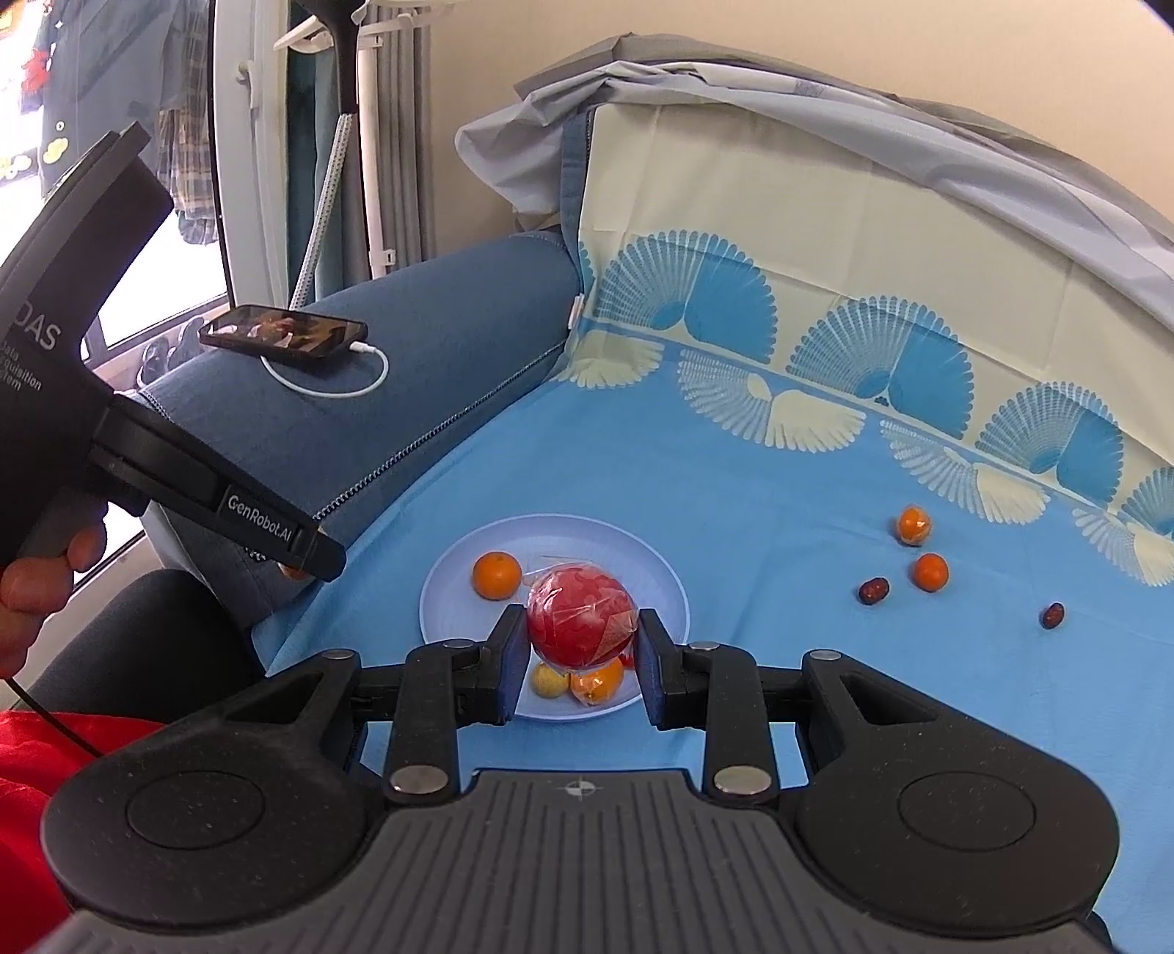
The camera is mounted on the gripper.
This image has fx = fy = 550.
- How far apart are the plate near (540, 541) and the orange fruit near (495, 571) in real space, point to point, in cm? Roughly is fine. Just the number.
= 7
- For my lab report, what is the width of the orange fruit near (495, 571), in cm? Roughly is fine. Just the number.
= 4
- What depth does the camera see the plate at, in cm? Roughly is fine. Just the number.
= 47
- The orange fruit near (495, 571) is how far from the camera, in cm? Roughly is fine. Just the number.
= 41
